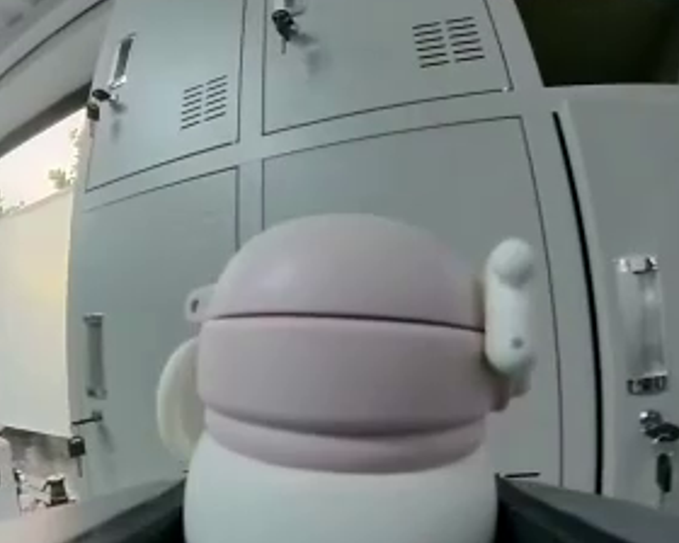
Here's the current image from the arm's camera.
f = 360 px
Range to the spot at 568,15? approx. 0.403 meters
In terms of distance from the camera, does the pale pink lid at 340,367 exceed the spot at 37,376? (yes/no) no
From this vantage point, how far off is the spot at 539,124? approx. 0.306 meters
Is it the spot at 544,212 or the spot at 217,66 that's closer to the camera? the spot at 544,212
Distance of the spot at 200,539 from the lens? approx. 0.056 meters
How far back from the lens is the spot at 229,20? approx. 0.436 meters
